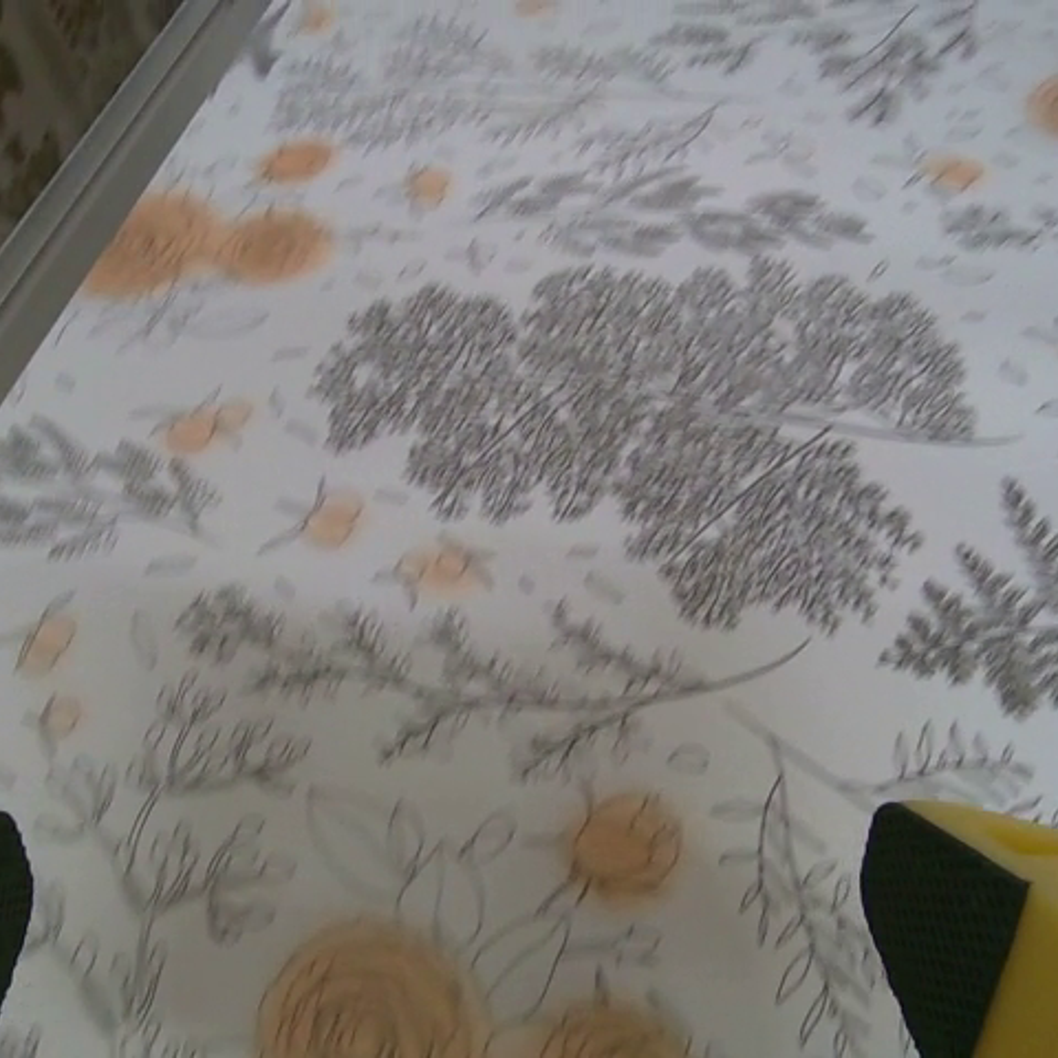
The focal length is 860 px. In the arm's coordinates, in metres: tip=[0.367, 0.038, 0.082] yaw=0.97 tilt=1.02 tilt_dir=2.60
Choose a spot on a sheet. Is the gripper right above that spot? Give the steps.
Sheet: at (547, 483)
Where the gripper would land: (478, 933)
Error right in the picture ≈ 0.019 m
Error up in the picture ≈ 0.094 m
Picture right, in the arm's axes = (cos(yaw), sin(yaw)) = (cos(0.97), sin(0.97)) = (0.565, 0.825)
Picture up, in the arm's axes = (-sin(yaw), cos(yaw)) = (-0.825, 0.565)
Move = error right × picture right + error up × picture up = 0.019 × (0.565, 0.825) + 0.094 × (-0.825, 0.565) = (-0.067, 0.069) m
Target = tip + move = (0.367, 0.038) + (-0.067, 0.069) = (0.300, 0.107) m
Distance to move = √((-0.067)² + 0.069²) = 0.096 m
Lined up (within 0.02 m)? 0.096 ≥ 0.02, so no
